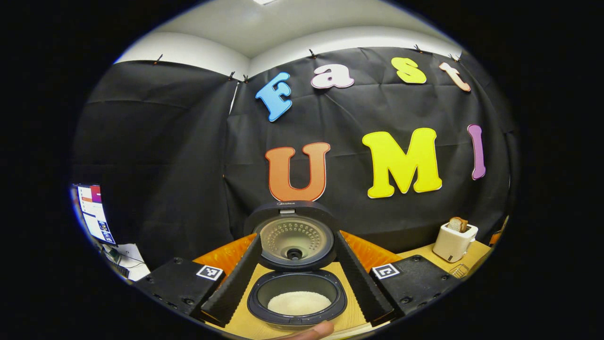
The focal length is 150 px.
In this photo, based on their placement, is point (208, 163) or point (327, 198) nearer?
point (327, 198)

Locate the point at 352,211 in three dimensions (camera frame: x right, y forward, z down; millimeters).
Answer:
(207, 559, 185)

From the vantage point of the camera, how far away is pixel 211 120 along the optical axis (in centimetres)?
74.4

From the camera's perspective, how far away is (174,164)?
563mm

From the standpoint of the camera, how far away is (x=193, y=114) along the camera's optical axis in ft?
2.114

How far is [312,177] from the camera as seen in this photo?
0.629m

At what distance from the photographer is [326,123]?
0.641 meters

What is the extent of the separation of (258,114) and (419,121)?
0.844 meters

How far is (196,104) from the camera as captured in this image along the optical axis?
651 millimetres

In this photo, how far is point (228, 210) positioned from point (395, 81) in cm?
116.0

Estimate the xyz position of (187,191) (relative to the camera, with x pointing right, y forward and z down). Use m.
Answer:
(-0.585, 0.600, 0.118)

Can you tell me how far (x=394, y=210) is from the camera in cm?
50.0

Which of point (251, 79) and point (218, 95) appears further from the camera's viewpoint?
point (251, 79)

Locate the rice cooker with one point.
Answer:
[297, 311]

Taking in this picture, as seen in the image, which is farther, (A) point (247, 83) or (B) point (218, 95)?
(A) point (247, 83)

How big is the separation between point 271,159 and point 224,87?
0.750 metres

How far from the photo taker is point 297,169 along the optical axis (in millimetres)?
658
